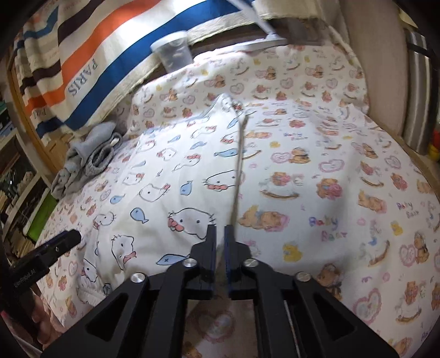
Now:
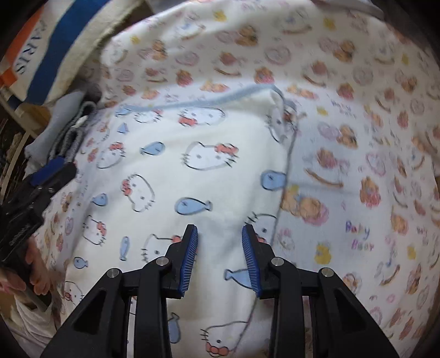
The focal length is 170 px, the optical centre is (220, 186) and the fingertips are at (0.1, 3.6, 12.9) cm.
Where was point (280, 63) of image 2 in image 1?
[239, 92]
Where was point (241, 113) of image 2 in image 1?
[216, 113]
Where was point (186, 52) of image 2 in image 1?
[188, 95]
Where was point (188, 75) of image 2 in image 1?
[189, 111]
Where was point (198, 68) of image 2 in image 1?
[195, 105]
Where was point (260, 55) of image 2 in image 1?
[228, 91]
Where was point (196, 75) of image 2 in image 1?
[194, 110]
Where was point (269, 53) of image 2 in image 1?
[232, 88]
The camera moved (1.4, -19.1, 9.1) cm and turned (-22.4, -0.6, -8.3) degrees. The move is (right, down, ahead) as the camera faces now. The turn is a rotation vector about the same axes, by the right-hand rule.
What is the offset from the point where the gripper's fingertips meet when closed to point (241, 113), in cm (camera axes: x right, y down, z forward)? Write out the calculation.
Same point in image 1: (216, 113)
Lens distortion: small
Corrected for the turn = (216, 113) rotated by (22.4, 0.6, 8.3) degrees = (237, 13)
Shift in y = 13 - 113 = -100 px
Pixels from centre = 13 - 186 = -173 px
Depth = (focal length * move down - pixels from centre * move ahead) / shift = (170 * (-19.1) - (-173) * 9.1) / (-100) = (-3247 - (-1574.3)) / (-100) = -1672.7 / (-100) = 16.7 cm
Right of the camera ≈ 2.2 cm
Down from the camera ≈ -7.8 cm
From the fingertips = (right, down, depth) - fingertips = (2.2, -7.8, 16.7) - (0.1, 3.6, 12.9) = (2.1, -11.4, 3.8) cm
Would the fingertips close on that exact spot? no
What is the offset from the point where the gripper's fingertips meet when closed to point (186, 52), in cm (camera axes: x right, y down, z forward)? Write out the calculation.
Same point in image 1: (188, 95)
Lens distortion: too large to triangulate
Depth by eye ≈ 18.6 cm
Right of the camera ≈ -4.9 cm
Down from the camera ≈ -19.3 cm
From the fingertips = (right, down, depth) - fingertips = (-4.9, -19.3, 18.6) - (0.1, 3.6, 12.9) = (-5.0, -22.9, 5.7) cm
Would the fingertips close on that exact spot? no
